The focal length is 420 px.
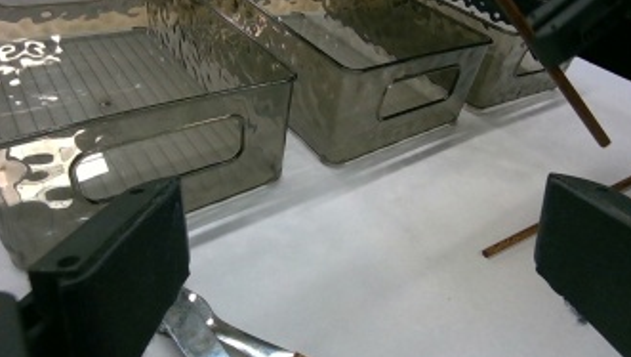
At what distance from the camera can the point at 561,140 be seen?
0.368m

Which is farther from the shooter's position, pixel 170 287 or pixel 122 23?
pixel 122 23

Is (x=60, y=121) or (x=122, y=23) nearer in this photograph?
(x=60, y=121)

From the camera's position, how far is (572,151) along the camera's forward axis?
14.02 inches

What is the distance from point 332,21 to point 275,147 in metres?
0.287

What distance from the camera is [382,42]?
0.422 metres

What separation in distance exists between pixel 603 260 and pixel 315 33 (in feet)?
1.451

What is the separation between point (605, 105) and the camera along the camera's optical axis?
1.427 feet

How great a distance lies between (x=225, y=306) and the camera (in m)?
0.204

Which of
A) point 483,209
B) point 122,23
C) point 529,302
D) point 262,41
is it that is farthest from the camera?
point 122,23

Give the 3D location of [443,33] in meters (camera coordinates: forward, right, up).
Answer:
(0.353, 0.112, 0.127)

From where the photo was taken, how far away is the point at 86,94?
318mm

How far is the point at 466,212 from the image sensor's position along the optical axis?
27.8cm

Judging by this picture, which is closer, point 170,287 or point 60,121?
point 170,287

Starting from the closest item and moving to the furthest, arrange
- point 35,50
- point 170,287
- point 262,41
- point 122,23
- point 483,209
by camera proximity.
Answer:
point 170,287
point 483,209
point 262,41
point 35,50
point 122,23

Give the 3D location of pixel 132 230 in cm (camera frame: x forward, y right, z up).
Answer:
(7.3, -3.2, -0.9)

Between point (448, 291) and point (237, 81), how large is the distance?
0.624 ft

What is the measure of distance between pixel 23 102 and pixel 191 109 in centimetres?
18.4

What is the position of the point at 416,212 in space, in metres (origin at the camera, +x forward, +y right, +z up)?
(0.271, 0.067, -0.022)

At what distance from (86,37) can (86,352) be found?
0.402 metres

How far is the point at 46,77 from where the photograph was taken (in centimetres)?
32.8

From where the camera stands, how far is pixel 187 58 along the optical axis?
347mm

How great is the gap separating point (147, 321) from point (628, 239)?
3.40 inches
